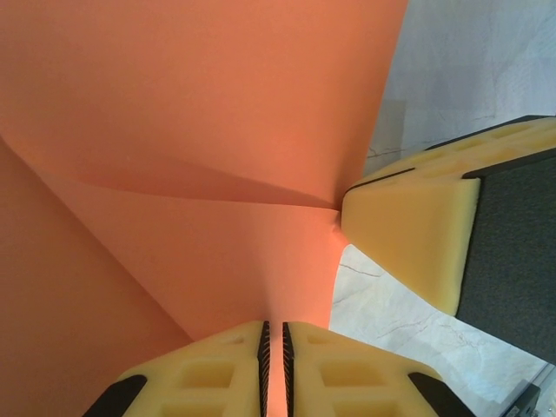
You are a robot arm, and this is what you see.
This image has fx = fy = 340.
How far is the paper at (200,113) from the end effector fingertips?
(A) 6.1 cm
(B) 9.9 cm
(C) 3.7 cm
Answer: A
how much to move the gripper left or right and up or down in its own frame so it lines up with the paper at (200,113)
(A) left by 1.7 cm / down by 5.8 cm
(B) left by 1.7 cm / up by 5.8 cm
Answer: B
